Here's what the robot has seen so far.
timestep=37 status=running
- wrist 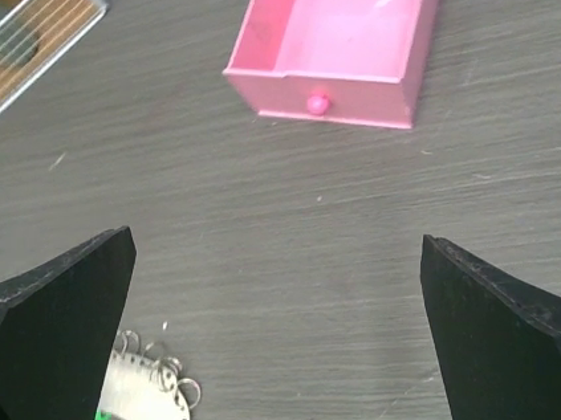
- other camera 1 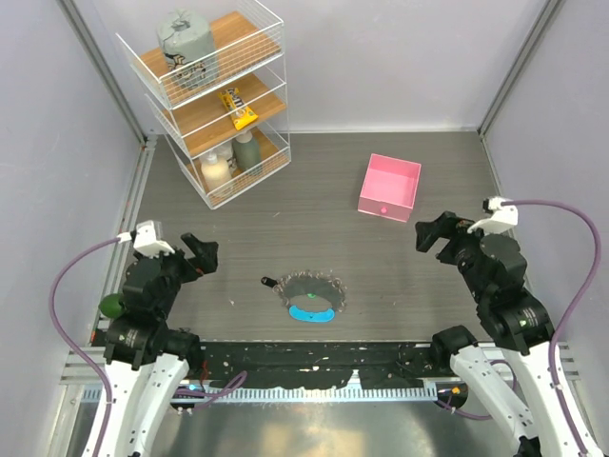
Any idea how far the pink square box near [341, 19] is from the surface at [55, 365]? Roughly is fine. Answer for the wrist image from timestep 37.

18 inches

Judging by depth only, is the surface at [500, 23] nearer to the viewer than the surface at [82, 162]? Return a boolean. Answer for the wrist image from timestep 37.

True

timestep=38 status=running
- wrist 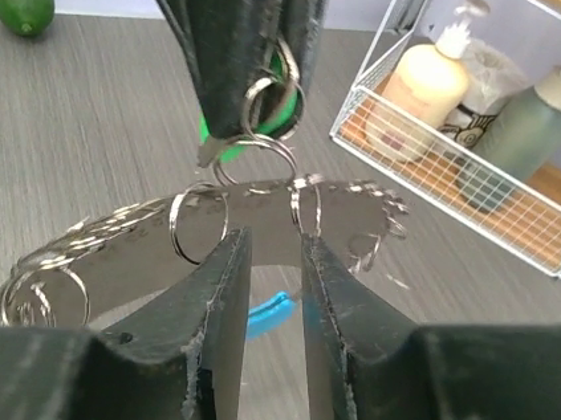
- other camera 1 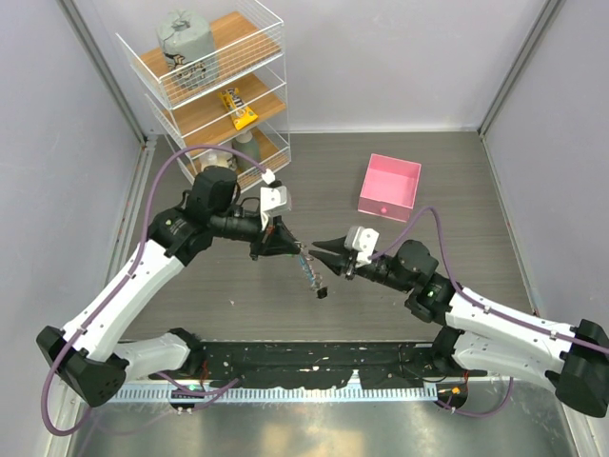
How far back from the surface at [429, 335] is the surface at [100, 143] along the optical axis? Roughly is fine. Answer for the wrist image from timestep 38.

18 inches

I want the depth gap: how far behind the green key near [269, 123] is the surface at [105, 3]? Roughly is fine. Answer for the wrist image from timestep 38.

22 inches

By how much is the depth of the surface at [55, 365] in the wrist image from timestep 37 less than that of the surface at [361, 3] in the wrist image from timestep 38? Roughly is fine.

30 inches

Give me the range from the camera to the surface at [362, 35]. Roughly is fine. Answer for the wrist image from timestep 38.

31 inches

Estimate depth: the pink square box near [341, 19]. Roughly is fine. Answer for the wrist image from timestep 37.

19 inches

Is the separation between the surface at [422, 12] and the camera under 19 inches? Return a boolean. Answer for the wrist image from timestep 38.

False

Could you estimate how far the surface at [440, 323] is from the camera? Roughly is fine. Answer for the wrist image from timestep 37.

5 inches

